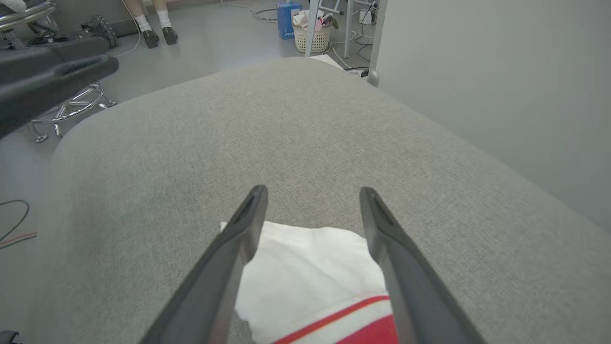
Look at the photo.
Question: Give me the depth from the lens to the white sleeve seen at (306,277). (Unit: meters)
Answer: It's roughly 0.159 meters from the lens.

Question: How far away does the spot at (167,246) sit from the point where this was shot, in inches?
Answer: The spot at (167,246) sits about 8.0 inches away.

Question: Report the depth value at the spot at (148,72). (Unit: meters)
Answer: Maybe 1.384 meters.

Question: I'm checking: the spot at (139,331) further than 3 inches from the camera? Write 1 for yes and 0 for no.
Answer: 1

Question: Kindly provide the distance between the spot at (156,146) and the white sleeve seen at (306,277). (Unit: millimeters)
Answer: 257 millimeters

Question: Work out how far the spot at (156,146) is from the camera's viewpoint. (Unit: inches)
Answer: Depth: 11.7 inches.

